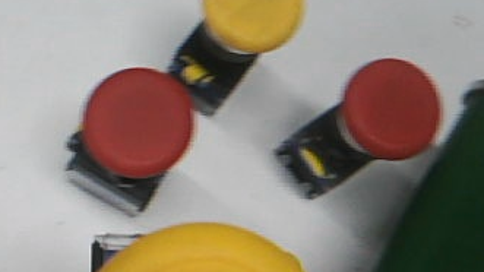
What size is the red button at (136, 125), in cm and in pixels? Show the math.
Actual span ~ 3.8 cm
Edges: (113, 172), (162, 74)
Apparent span = sqrt((162 - 113)**2 + (172 - 74)**2) = 110 px
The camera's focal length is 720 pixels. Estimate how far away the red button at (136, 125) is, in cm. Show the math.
Depth = focal length * actual span / apparent span = 720 * 3.8 / 110 = 24.9 cm
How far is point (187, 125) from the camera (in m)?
0.244
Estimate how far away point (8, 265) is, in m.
0.295
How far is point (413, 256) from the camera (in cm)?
25.6
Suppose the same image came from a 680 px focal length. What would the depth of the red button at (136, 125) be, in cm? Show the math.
Depth = focal length * actual span / apparent span = 680 * 3.8 / 110 = 23.5 cm
